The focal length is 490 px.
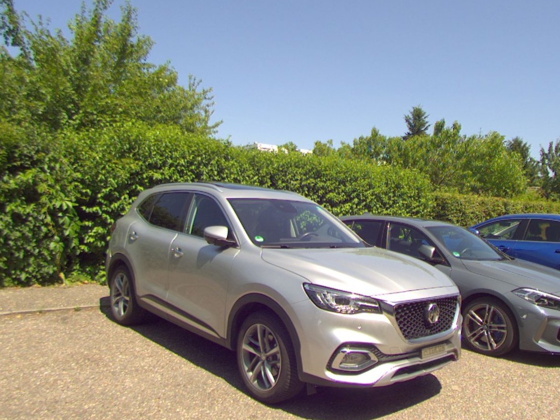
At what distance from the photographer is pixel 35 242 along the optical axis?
7.44 meters

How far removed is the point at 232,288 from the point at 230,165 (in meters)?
5.06

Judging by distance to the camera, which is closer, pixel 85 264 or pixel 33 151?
pixel 33 151

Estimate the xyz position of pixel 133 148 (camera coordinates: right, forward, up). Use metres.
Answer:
(-2.47, 8.54, 0.99)

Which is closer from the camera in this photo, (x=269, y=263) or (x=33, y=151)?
(x=269, y=263)

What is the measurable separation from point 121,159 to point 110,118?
2.32ft

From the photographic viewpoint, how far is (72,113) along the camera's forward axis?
31.8 feet

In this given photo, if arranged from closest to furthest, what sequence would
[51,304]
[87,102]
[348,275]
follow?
[348,275], [51,304], [87,102]

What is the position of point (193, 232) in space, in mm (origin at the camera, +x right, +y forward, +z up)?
(-870, 5029, -222)

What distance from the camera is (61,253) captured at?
7.72 metres

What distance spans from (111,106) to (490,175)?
14.4 metres

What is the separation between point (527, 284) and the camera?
5.22m

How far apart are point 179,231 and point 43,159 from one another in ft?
12.1

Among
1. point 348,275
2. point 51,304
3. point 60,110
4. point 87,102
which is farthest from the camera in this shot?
point 60,110

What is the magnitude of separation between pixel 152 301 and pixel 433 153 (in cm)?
1481

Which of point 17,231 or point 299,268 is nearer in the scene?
point 299,268

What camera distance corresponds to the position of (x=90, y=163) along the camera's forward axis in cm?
801

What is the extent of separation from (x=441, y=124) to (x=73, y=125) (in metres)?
12.0

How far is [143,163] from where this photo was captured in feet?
26.6

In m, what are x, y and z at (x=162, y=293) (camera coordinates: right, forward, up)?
(-1.19, 5.06, -0.82)

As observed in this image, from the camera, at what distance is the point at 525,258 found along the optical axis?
6528mm

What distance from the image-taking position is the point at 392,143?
1872 cm

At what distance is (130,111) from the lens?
969cm
